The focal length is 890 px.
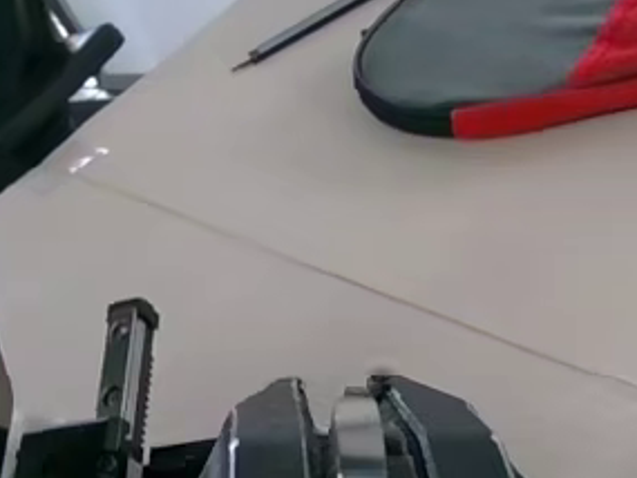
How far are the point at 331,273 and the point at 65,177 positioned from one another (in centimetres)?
30.1

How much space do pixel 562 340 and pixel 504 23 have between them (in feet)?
0.73

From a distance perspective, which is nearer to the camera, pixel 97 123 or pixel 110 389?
pixel 110 389

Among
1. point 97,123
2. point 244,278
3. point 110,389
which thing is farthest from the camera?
point 97,123

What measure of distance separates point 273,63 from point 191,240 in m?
0.19

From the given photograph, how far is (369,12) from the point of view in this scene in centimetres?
62.5

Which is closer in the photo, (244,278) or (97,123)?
(244,278)

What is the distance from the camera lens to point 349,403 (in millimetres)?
78

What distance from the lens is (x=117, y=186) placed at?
59.3cm

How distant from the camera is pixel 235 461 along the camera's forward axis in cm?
7.3

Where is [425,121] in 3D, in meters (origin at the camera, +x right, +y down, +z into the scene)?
(0.053, -0.058, 0.457)

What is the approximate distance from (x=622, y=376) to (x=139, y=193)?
35.0 centimetres

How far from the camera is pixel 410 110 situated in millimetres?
464

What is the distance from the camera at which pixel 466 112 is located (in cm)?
44.0

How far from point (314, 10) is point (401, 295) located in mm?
350

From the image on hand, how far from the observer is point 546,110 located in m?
0.43

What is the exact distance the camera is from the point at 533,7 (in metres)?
0.49

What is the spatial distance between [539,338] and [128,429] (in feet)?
0.57

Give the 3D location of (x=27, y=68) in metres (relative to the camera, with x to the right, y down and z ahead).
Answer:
(-0.322, -0.189, 0.980)

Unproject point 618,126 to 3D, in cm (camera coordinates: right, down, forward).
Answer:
(13.3, -4.9, 41.3)

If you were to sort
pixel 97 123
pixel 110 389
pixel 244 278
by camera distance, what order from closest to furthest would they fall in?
pixel 110 389 → pixel 244 278 → pixel 97 123

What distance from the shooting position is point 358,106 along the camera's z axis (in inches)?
20.93
